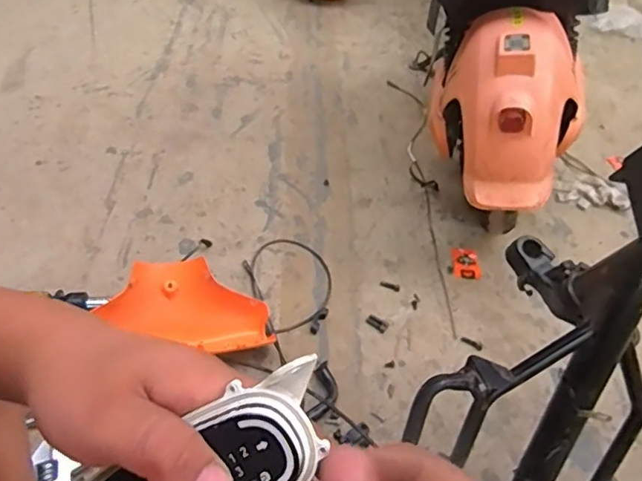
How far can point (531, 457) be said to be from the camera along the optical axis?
670 mm

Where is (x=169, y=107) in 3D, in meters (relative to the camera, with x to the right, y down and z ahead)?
(-0.377, -0.333, 1.323)

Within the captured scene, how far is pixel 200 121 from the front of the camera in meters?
1.296

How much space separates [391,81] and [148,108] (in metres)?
0.666

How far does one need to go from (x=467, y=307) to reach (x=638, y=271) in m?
0.475

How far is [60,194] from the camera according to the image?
1.080 metres

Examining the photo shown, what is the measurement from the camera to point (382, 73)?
5.063 ft

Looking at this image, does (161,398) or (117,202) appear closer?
(161,398)

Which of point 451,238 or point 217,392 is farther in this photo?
point 451,238

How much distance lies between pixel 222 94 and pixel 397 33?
0.646 metres

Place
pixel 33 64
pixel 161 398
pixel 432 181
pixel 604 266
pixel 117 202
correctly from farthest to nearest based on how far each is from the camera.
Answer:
pixel 33 64
pixel 432 181
pixel 117 202
pixel 604 266
pixel 161 398

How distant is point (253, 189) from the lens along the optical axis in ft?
3.793

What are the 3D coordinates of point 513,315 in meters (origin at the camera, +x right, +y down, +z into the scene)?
(0.351, 0.135, 1.029)

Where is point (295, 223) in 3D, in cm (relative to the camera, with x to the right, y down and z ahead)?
(-5.5, -3.6, 111.2)

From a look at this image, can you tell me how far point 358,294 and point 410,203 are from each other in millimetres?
281

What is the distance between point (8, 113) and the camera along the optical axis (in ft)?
4.044

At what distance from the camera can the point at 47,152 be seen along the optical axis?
1.158 meters

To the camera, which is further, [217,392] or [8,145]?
[8,145]

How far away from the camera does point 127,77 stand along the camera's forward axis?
1374mm

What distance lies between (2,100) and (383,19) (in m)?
1.156

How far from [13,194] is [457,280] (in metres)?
0.899

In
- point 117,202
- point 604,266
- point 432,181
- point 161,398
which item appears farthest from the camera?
point 432,181

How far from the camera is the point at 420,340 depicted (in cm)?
96.2
